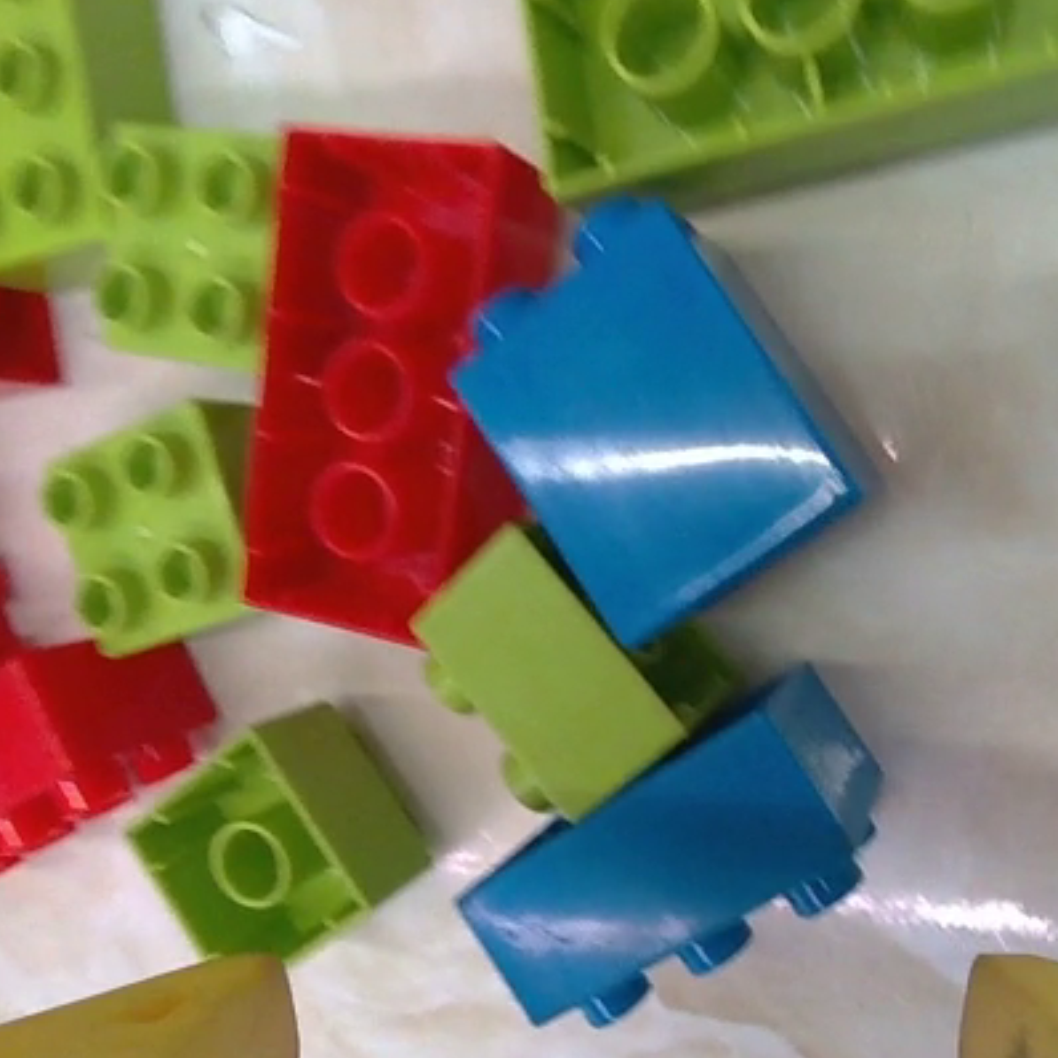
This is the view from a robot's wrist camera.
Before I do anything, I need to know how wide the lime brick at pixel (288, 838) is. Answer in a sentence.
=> The true width of the lime brick at pixel (288, 838) is 37 millimeters.
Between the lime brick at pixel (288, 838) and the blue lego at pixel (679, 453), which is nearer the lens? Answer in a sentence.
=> The blue lego at pixel (679, 453) and the lime brick at pixel (288, 838) differ in depth, and the closer of them is the blue lego.
